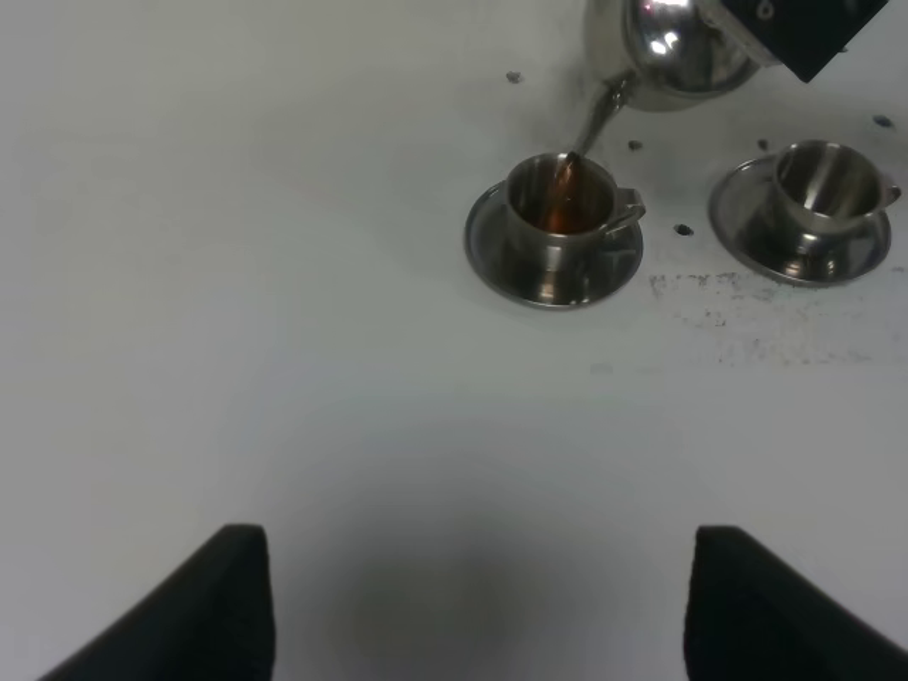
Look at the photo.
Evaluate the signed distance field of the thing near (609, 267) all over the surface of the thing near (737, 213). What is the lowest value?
0.041 m
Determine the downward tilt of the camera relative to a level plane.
55°
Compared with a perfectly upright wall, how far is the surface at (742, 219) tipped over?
60°
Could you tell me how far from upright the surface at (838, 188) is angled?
31°
